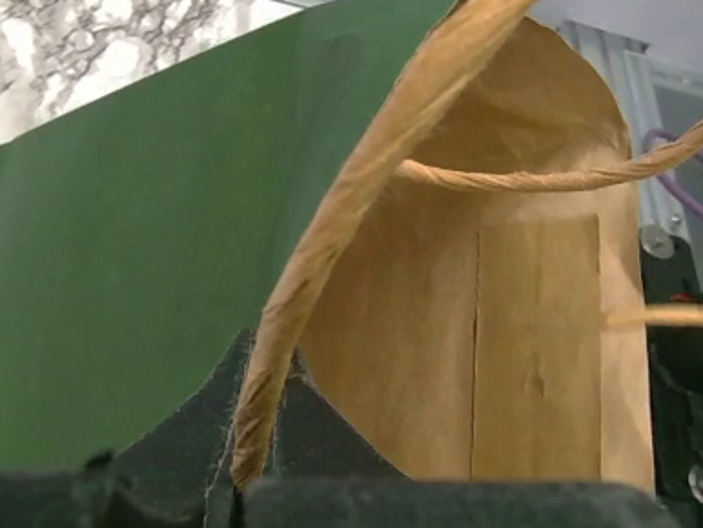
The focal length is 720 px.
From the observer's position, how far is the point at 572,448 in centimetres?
22.2

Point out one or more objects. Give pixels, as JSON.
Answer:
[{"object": "paper bag", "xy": [166, 268]}]

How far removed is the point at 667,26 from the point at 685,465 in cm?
38.4

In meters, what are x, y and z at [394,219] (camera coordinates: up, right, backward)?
(0.016, 0.015, -0.253)

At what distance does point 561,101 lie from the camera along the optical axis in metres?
0.216

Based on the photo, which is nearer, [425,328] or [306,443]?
[306,443]

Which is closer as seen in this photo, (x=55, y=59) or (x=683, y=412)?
(x=55, y=59)

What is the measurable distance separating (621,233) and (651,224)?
0.363 meters

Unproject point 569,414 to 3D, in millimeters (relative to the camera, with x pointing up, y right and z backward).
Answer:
(-46, 67, -226)

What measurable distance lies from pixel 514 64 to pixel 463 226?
0.205ft

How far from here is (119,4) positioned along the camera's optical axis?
1.593ft

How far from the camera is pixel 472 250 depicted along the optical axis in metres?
0.253

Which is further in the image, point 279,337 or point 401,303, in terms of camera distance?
point 401,303

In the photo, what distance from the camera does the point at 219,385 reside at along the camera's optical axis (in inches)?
4.33

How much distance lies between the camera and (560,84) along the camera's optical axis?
0.213 metres

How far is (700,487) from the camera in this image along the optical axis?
480mm

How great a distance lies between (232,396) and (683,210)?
593mm

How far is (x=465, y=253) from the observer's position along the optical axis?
0.253 metres
